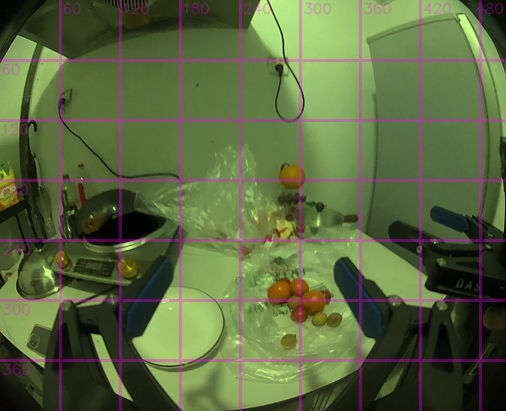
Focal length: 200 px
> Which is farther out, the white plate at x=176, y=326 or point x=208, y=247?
point x=208, y=247
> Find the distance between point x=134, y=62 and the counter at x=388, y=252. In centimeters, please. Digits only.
116
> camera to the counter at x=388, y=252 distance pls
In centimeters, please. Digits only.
46
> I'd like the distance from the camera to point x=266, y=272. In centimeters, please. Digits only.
41
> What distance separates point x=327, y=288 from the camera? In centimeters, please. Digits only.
36
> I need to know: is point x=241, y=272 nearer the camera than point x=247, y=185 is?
yes
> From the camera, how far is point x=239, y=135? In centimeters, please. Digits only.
73
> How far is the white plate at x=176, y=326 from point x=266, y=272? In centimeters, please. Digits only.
22
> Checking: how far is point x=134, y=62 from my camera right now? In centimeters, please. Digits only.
53
